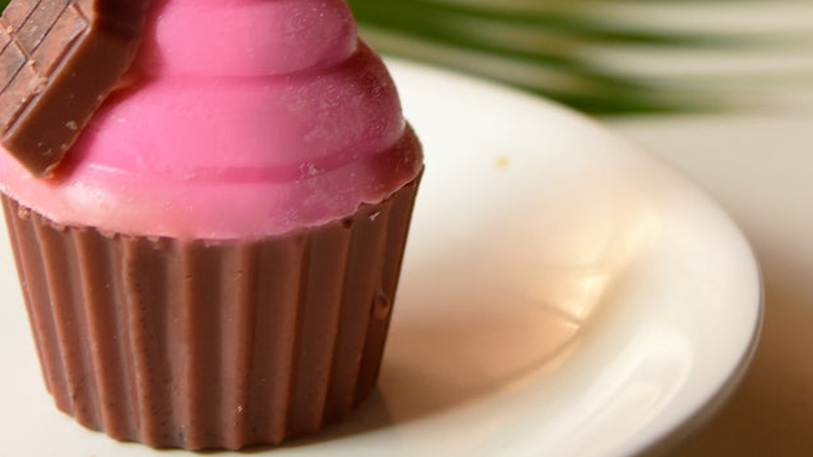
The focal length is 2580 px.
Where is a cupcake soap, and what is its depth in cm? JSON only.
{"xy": [197, 176], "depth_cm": 26.3}
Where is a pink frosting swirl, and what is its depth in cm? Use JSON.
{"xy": [234, 98], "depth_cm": 26.6}
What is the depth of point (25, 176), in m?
0.270
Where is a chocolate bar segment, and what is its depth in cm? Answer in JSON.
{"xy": [67, 32], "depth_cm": 26.3}
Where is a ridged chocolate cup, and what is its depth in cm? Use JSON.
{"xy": [211, 323], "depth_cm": 26.9}
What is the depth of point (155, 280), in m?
0.266
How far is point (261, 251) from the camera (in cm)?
26.5
